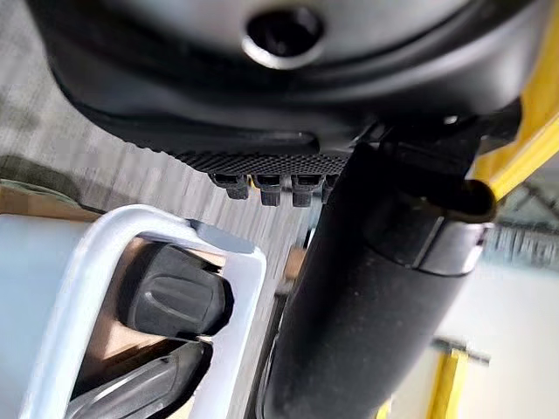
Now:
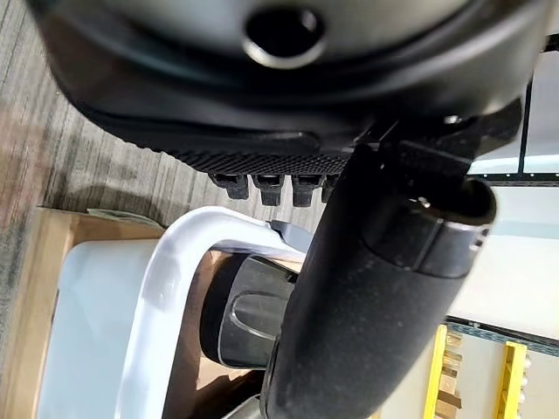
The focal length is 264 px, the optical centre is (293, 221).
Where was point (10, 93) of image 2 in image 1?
out of view
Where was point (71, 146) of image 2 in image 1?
out of view
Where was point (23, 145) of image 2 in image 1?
out of view
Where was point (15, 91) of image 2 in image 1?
out of view
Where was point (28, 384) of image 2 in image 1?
out of view
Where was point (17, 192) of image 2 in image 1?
out of view
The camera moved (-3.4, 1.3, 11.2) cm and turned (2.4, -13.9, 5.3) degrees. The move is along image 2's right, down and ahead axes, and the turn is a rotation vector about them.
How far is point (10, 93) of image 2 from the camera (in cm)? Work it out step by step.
Match in image 1: out of view, so can't triangulate
Estimated depth ≈ 39.0 cm
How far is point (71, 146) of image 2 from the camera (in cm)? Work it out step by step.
Match in image 1: out of view, so can't triangulate
Estimated depth ≈ 46.0 cm
